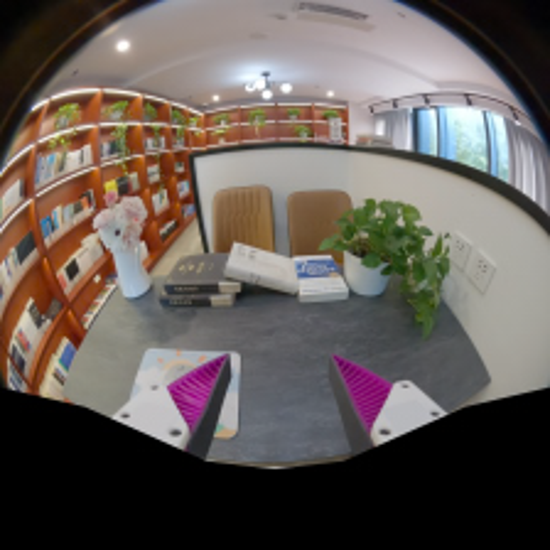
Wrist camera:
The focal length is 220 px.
- Suppose the image were accidentally flipped left-to-right. On which side of centre would the potted plant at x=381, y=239 then be, right or left?
- left
- If I tell someone standing where the camera is to look right of the potted plant to find the book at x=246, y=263, is that correct advice?
- no
